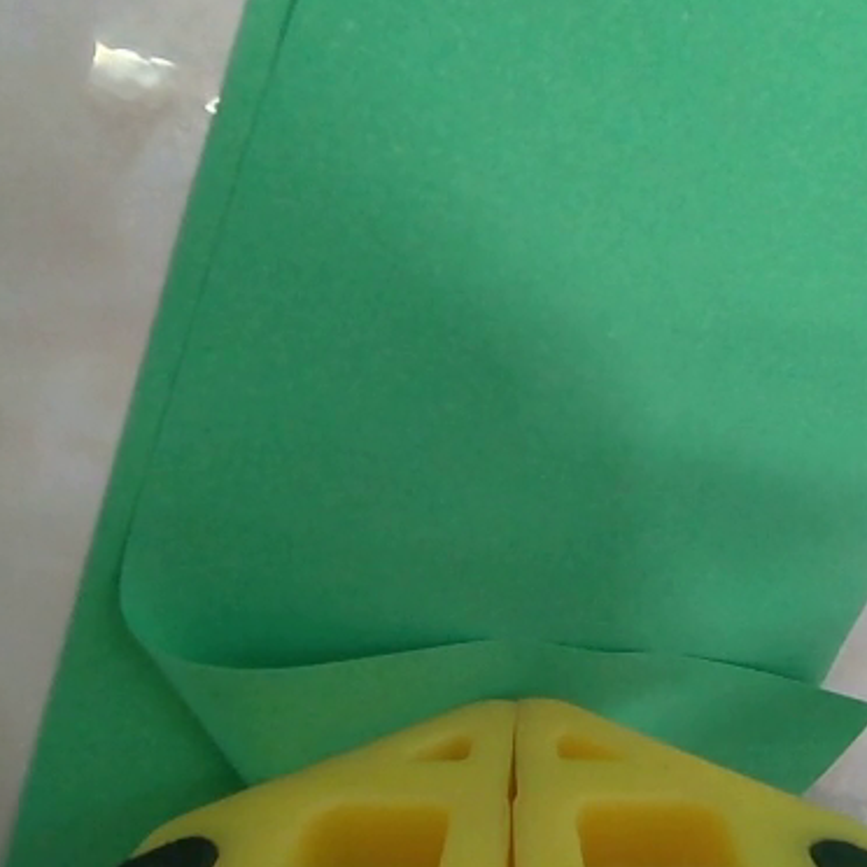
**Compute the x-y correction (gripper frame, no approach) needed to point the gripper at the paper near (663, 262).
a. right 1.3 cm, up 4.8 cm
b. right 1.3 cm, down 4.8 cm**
a

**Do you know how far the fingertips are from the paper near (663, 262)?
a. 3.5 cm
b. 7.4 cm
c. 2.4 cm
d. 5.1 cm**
d

